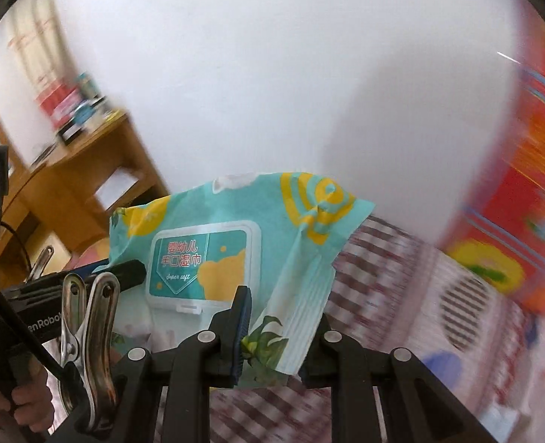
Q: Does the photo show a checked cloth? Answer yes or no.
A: Yes
